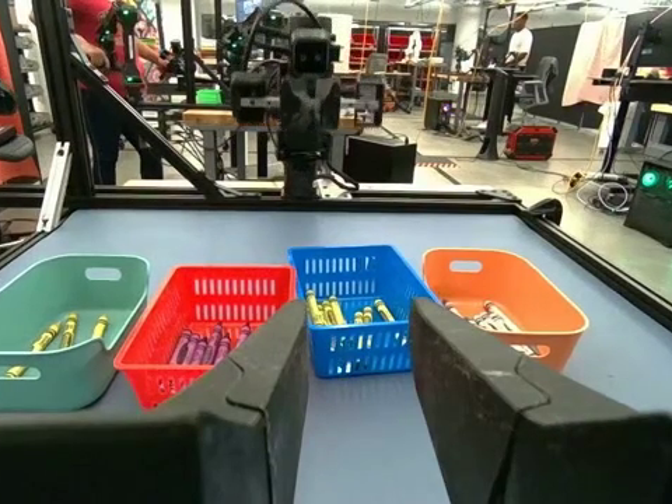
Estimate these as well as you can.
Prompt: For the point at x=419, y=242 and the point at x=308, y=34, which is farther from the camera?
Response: It would be the point at x=419, y=242.

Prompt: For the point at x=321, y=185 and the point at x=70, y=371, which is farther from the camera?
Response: It would be the point at x=321, y=185.

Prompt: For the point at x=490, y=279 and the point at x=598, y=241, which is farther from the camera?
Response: It would be the point at x=598, y=241.

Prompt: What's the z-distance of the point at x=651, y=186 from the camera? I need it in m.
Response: 3.223 m or so.

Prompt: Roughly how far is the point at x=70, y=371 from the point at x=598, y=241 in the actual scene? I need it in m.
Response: 3.545 m or so.

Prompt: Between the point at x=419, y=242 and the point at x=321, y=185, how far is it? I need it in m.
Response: Close to 0.238 m.

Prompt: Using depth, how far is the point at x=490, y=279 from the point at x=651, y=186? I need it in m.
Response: That's roughly 3.435 m.

